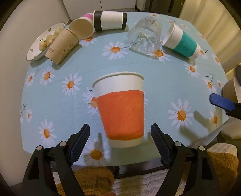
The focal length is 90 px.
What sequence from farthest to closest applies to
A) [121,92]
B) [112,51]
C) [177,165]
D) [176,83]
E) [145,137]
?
[112,51] > [176,83] > [145,137] > [121,92] > [177,165]

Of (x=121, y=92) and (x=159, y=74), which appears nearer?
(x=121, y=92)

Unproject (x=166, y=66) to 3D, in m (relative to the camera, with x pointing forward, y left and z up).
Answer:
(0.186, -0.106, 0.080)

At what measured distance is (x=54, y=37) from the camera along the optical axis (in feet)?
0.64

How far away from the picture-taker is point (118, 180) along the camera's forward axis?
326 millimetres

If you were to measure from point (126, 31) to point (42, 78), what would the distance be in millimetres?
281

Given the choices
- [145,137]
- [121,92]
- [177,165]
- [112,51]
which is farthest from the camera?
[112,51]

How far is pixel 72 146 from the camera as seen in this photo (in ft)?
0.23

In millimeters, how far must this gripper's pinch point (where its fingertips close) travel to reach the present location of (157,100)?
86

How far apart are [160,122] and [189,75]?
0.14 meters

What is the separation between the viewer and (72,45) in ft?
0.62

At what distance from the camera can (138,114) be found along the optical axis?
11.1 centimetres

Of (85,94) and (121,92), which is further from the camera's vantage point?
(85,94)

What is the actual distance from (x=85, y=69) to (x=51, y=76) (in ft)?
0.35

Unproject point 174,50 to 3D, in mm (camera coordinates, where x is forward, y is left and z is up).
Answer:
(198, -147, 139)

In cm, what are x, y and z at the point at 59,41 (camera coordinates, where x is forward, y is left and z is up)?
(15.4, 15.0, 14.5)

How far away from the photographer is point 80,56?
0.20 m

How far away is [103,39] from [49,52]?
15.0cm

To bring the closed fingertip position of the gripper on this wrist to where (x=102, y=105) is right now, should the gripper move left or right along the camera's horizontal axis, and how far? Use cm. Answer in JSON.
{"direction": "left", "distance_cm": 2.3}

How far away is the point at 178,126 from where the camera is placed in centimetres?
15.4

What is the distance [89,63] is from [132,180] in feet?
1.64

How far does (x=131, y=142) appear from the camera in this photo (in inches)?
4.17

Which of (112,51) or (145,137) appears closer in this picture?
(145,137)

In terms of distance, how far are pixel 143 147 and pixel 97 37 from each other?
11.58 inches

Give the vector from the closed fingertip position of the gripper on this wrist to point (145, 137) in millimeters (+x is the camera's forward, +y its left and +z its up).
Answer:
(23, -45, -30)

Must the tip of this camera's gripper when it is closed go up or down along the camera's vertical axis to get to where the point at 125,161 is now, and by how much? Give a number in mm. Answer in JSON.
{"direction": "down", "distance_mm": 76}

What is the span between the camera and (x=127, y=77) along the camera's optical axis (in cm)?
10.7
